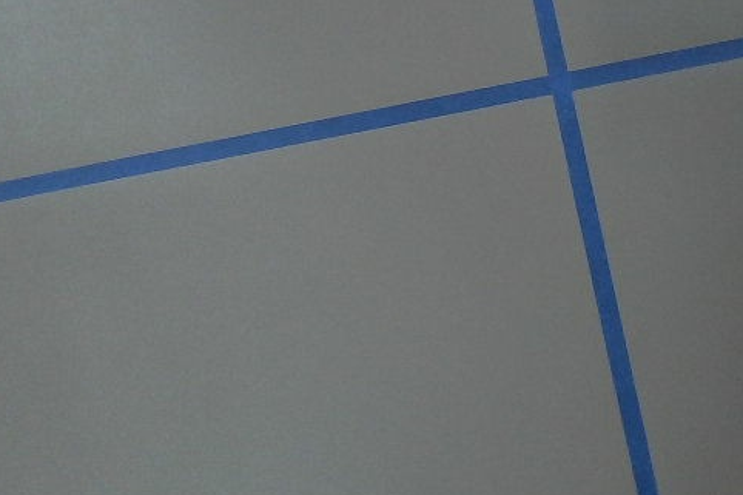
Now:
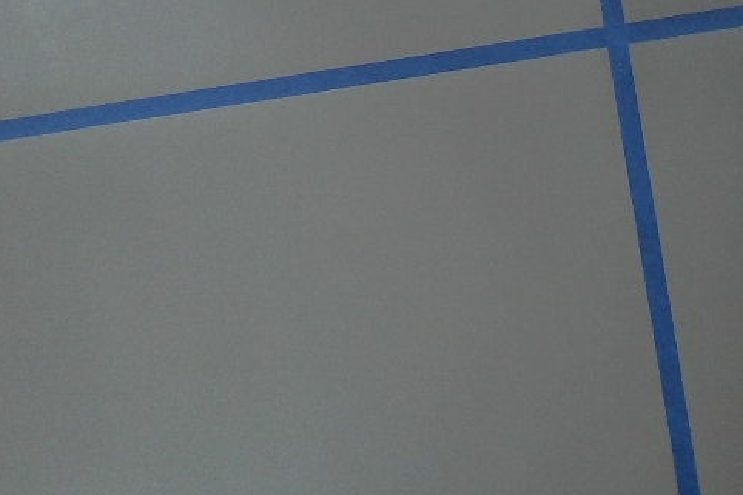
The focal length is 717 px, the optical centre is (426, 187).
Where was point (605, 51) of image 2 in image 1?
[550, 98]
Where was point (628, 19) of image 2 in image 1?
[570, 67]
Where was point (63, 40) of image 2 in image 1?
[40, 108]
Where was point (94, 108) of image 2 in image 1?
[71, 171]
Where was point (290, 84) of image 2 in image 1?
[256, 140]
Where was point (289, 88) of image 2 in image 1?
[255, 145]
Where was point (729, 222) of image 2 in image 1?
[676, 255]
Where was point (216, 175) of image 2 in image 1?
[189, 229]
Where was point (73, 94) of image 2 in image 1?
[50, 158]
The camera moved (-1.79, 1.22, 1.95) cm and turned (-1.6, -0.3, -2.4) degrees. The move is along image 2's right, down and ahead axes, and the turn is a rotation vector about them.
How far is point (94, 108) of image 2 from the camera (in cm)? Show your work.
Match in image 1: (71, 171)
Lens distortion: small
Corrected for the turn = (71, 171) rotated by (1.6, 0.3, 2.4) degrees = (77, 136)
Shift in y = 136 - 108 = 28 px
Pixels from centre = 136 - 187 = -51 px
Depth = (focal length * move down - pixels from centre * move ahead) / shift = (717 * 1.22 - (-51) * 1.95) / 28 = (874.74 - (-99.45)) / 28 = 974.19 / 28 = 34.8 cm
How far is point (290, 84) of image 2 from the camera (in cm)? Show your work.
Match in image 1: (256, 140)
Lens distortion: small
Corrected for the turn = (256, 140) rotated by (1.6, 0.3, 2.4) degrees = (262, 113)
Shift in y = 113 - 84 = 29 px
Pixels from centre = 113 - 187 = -74 px
Depth = (focal length * move down - pixels from centre * move ahead) / shift = (717 * 1.22 - (-74) * 1.95) / 29 = (874.74 - (-144.3)) / 29 = 1019.04 / 29 = 35.1 cm
